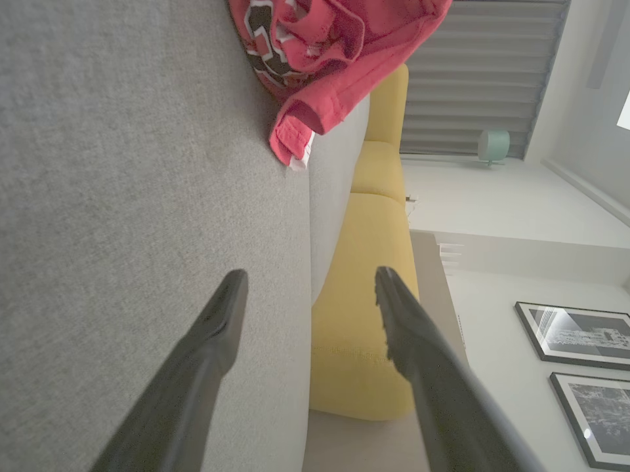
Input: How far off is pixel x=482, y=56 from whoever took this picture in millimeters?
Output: 3187
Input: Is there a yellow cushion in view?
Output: Yes.
